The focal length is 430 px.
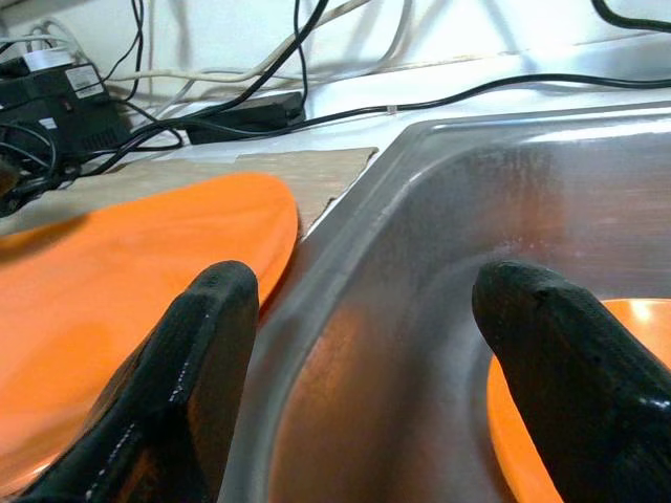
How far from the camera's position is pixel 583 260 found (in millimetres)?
336

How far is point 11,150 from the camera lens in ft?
1.54

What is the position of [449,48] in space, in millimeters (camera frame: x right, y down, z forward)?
(113, -193, 411)

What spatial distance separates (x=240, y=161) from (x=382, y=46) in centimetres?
19.1

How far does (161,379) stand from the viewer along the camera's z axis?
0.197 feet

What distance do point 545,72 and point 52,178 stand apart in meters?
0.51

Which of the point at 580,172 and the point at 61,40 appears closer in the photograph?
the point at 580,172

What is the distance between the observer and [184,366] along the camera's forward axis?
0.06m

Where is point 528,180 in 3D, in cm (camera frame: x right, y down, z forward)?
(14.7, -4.8, 31.6)

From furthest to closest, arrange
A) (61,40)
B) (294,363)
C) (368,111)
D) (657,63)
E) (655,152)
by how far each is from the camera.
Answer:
1. (61,40)
2. (368,111)
3. (657,63)
4. (655,152)
5. (294,363)

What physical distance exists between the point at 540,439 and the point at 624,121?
0.30m

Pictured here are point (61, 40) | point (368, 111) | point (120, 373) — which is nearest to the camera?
point (120, 373)

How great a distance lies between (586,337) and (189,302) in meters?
0.07

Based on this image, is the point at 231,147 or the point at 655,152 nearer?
the point at 655,152

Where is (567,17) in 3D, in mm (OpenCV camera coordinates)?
(202, -196, 361)

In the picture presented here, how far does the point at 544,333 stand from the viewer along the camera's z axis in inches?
2.93

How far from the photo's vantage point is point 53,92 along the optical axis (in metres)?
0.52

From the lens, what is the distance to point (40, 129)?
44.4 centimetres

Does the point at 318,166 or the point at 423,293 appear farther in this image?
the point at 318,166

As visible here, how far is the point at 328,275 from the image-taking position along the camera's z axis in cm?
20.2

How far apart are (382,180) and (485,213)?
9.0 centimetres

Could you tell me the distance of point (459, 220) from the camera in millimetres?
311
